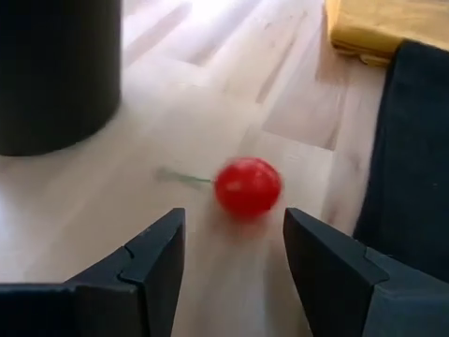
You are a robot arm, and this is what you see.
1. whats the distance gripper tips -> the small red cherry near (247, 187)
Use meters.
0.013 m
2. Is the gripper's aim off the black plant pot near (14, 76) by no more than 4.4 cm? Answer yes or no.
no
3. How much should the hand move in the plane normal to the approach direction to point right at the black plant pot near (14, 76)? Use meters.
0.079 m left / 0.051 m up
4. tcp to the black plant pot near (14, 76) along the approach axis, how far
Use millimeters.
12 mm
